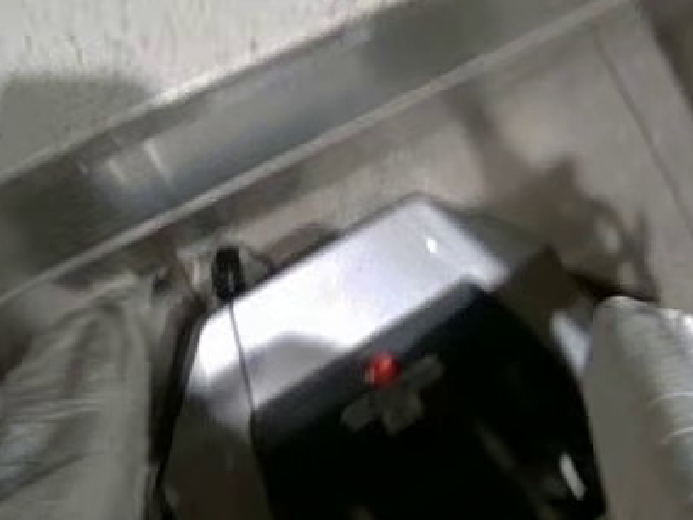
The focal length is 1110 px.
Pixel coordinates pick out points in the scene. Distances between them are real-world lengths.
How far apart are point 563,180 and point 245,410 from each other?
0.51 m

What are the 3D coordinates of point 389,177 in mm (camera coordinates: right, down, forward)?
(45, -86, 1223)

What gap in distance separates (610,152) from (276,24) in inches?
38.34

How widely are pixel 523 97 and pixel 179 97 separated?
94.6cm

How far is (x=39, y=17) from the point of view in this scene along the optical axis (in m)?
0.36

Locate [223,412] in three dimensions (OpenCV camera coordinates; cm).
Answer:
(-10.6, 13.1, 94.3)

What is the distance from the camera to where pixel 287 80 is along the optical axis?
435 mm

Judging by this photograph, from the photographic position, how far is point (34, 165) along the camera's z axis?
0.35 metres

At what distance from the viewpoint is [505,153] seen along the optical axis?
4.127 ft

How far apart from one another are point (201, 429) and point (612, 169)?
610 millimetres

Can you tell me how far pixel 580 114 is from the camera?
1292 millimetres

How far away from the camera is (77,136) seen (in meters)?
0.36

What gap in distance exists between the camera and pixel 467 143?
48.98 inches

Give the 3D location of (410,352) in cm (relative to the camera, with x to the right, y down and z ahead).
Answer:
(5.6, 8.4, 100.3)

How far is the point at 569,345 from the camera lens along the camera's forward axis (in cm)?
104.8

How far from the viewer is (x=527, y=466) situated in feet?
3.38
